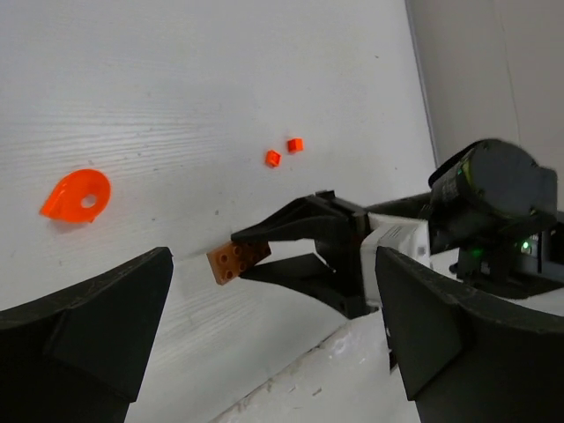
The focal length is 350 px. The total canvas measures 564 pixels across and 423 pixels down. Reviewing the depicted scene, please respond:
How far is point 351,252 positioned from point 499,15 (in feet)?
2.35

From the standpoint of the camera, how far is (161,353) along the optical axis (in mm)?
326

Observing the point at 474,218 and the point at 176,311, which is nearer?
the point at 474,218

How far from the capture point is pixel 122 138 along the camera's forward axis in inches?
12.48

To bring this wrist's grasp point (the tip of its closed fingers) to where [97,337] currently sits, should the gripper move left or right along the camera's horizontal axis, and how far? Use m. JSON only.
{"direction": "left", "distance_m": 0.045}

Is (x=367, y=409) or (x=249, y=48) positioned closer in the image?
(x=249, y=48)

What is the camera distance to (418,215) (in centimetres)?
28.1

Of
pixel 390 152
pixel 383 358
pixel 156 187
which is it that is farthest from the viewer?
pixel 390 152

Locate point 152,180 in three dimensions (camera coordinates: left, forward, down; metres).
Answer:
(0.128, 0.333, -0.035)

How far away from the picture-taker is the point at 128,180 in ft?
1.04

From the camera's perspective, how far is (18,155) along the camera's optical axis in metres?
0.26

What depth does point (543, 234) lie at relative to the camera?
0.920 feet

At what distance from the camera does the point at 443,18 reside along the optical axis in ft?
2.48

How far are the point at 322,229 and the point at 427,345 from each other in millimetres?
166

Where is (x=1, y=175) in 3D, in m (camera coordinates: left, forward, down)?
(0.213, 0.256, -0.030)

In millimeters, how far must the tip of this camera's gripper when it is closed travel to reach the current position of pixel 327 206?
139

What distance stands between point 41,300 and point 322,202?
0.747ft

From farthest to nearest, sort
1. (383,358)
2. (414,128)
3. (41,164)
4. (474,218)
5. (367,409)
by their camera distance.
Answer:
(414,128)
(383,358)
(367,409)
(41,164)
(474,218)

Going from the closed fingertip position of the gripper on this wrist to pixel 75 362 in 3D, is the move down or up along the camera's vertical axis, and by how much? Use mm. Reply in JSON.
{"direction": "down", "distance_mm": 19}

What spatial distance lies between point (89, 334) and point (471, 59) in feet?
2.86

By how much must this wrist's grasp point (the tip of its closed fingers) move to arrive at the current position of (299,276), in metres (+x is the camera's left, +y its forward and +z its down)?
(-0.018, 0.141, 0.034)

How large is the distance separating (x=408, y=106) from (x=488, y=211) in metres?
0.54

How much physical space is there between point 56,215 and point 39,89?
10.4cm

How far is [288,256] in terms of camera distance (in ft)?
1.46

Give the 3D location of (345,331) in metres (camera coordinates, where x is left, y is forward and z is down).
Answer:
(-0.090, 0.505, 0.169)

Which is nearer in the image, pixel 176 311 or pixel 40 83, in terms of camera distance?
pixel 40 83

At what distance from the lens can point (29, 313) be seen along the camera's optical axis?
0.260 feet
